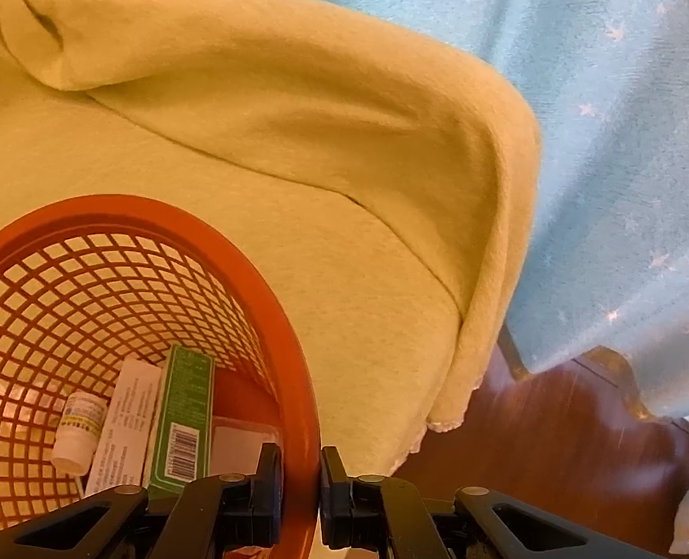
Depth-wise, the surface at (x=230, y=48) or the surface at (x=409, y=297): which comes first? The surface at (x=230, y=48)
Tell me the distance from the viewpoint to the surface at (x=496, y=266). 33.3 centimetres
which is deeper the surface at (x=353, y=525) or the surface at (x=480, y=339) The surface at (x=480, y=339)
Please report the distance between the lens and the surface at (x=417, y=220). 36.2 centimetres
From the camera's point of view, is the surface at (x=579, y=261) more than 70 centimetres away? Nope
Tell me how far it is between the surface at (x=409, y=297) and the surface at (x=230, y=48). 23.9 centimetres
